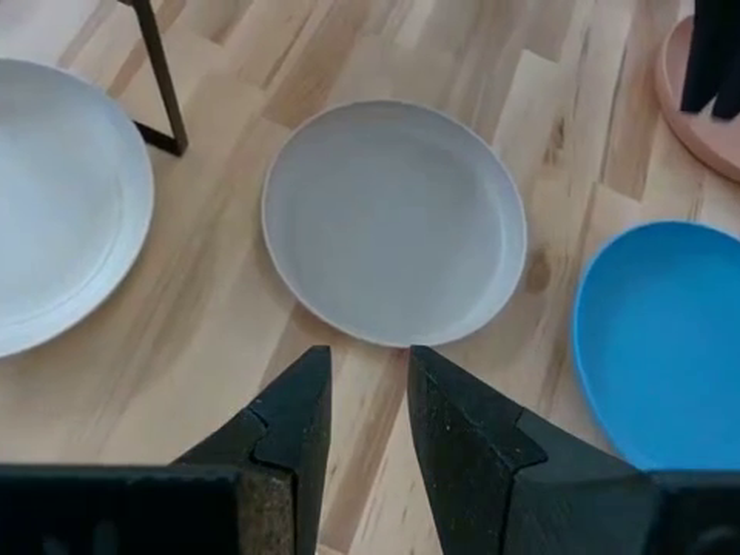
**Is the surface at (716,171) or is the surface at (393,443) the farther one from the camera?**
the surface at (716,171)

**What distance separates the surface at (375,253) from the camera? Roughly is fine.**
35 centimeters

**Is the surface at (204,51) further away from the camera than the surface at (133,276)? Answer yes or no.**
yes

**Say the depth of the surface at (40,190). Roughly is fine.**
31 centimeters

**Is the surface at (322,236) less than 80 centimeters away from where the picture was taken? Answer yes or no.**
yes

